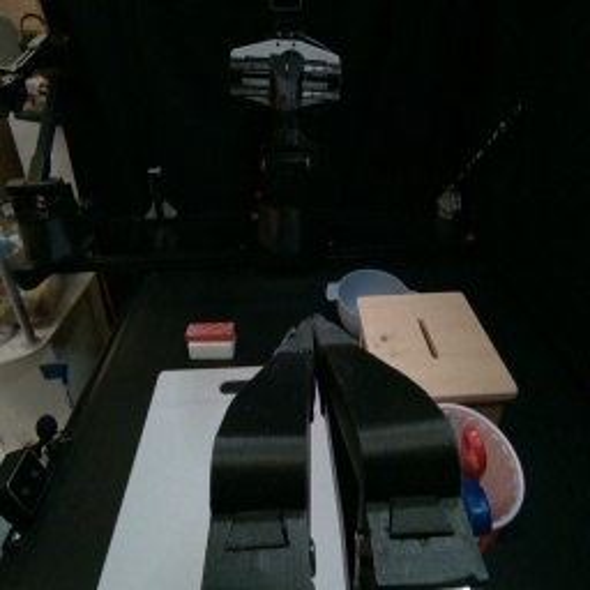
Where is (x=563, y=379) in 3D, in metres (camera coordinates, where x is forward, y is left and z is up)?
(0.533, -0.397, -0.093)

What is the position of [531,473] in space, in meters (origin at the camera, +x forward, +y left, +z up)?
(0.430, -0.282, -0.161)

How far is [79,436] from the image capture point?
1.541 feet

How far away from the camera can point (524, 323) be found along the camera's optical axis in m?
0.624

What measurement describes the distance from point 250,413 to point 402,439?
33 millimetres

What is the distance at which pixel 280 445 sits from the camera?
7.3cm

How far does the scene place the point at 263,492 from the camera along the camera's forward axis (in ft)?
0.231

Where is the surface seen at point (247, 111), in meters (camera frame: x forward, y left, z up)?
(0.793, 0.109, 0.304)

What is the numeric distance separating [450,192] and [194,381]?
27.83 inches

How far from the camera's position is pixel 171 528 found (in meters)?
0.388

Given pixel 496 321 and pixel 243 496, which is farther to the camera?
pixel 496 321

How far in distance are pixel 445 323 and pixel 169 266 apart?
0.549 m

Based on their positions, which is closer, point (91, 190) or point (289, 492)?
point (289, 492)

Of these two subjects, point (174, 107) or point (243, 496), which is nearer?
point (243, 496)

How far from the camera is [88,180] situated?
82.6 cm

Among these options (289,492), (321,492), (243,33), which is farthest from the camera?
(243,33)

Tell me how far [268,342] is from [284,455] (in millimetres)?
527

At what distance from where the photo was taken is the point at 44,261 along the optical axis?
658mm

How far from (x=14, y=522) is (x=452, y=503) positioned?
1.552 feet

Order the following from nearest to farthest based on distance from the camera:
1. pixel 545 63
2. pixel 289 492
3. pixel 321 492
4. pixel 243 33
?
pixel 289 492 < pixel 321 492 < pixel 545 63 < pixel 243 33

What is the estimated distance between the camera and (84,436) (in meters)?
0.470

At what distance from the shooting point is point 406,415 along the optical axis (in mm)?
78

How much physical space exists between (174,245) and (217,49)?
0.325 metres
